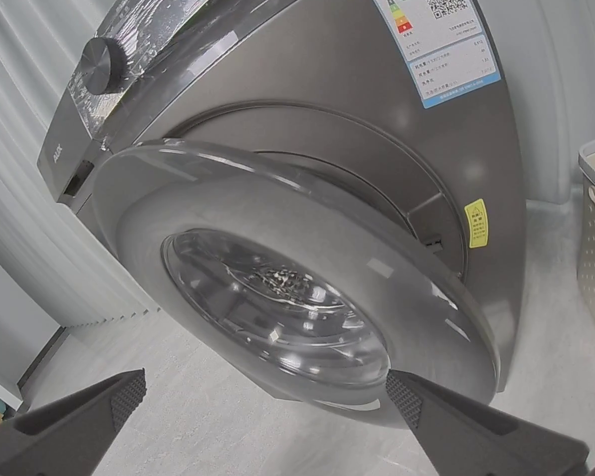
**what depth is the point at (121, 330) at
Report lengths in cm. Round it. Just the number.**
175

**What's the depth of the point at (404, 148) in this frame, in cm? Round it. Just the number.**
21

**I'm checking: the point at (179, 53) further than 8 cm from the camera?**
yes

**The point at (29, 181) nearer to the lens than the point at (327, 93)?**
no

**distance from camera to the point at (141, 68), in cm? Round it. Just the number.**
19

